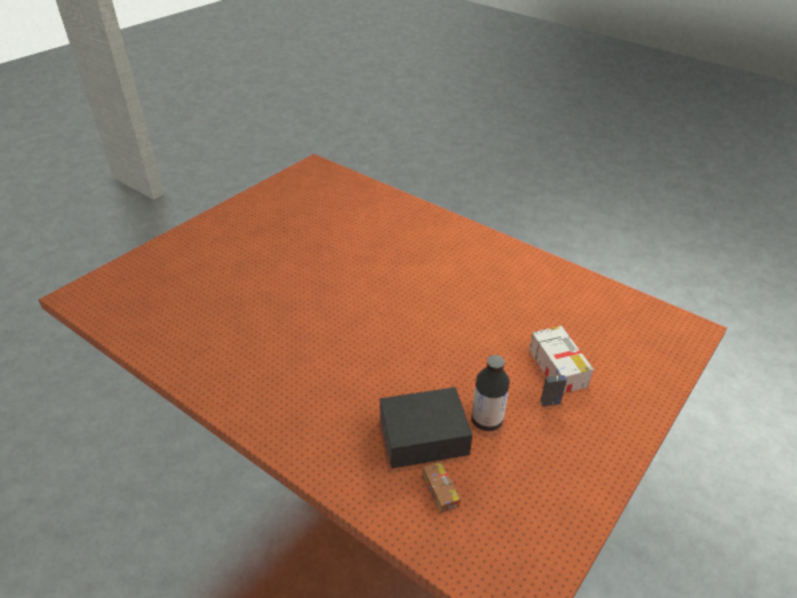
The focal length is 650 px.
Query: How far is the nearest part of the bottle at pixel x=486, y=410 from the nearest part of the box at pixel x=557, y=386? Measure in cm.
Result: Around 8 cm.
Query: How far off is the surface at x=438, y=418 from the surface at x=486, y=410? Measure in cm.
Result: Around 9 cm.
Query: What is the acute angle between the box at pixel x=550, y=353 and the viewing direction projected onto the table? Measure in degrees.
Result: Around 18 deg.
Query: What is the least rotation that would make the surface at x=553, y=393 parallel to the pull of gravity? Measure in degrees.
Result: Around 0 deg.
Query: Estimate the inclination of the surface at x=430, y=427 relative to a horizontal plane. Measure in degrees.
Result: Around 0 deg.
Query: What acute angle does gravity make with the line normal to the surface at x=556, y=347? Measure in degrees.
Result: Around 0 deg.
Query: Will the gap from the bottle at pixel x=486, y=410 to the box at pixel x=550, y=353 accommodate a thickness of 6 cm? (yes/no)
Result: Yes.
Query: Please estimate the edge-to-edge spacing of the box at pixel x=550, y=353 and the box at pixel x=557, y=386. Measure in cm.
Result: Around 1 cm.
